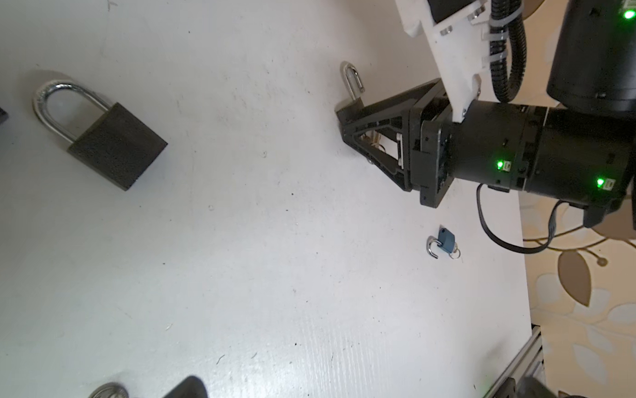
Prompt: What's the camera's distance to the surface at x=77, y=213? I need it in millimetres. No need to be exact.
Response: 170mm

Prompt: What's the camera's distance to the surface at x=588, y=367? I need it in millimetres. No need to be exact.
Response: 542mm

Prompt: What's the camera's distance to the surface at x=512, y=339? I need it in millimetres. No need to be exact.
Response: 496mm

